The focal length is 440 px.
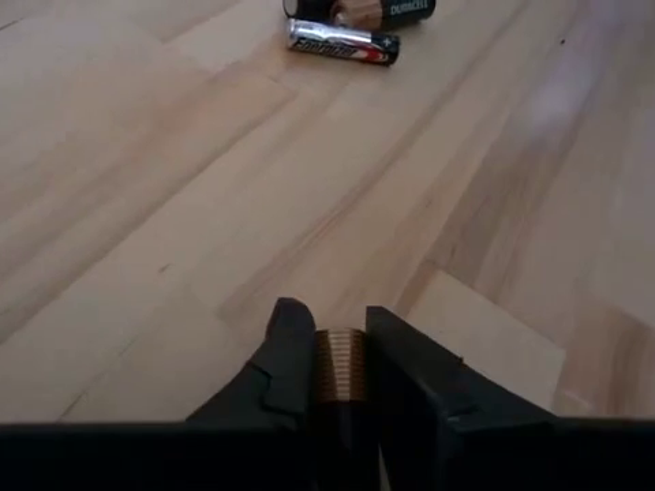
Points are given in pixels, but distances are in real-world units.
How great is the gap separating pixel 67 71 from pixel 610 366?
16.0 cm

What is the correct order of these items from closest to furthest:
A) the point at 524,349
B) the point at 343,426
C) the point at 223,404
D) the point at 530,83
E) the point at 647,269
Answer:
the point at 223,404
the point at 343,426
the point at 524,349
the point at 647,269
the point at 530,83

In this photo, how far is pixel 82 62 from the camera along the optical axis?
0.120 metres

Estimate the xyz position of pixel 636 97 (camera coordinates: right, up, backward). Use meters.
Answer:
(0.121, 0.058, -0.182)

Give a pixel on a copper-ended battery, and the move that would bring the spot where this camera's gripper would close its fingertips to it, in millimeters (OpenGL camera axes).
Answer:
[339,371], offset (0, -5, 23)

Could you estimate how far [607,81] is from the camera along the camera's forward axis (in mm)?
183

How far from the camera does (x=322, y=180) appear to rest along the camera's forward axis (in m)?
0.121

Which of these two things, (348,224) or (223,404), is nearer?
(223,404)

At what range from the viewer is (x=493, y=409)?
61mm

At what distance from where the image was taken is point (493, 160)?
0.143 metres

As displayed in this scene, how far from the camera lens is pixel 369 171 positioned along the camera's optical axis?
0.417ft

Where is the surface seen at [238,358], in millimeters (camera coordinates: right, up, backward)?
(-19, -24, -92)

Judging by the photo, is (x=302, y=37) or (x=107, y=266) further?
(x=302, y=37)

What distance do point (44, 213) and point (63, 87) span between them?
0.133ft

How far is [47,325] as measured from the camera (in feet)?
0.277

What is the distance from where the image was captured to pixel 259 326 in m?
0.097

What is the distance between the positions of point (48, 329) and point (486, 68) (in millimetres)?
163

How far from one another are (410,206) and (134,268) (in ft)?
0.241
